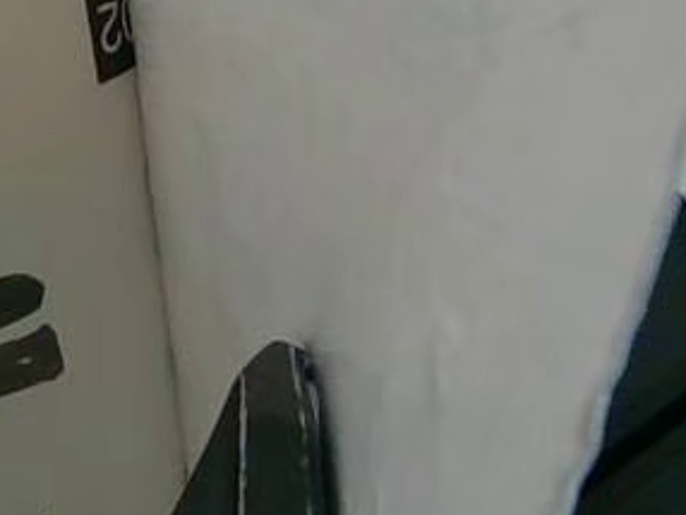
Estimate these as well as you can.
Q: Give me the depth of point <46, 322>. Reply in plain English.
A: Looking through the camera, point <46, 322> is about 139 mm away.
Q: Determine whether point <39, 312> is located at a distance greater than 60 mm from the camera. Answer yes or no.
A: yes
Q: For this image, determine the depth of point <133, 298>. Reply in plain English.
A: Relative to the camera, point <133, 298> sits at a depth of 146 mm.
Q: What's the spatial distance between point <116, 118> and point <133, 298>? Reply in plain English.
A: Between point <116, 118> and point <133, 298>, the distance is 29 mm.
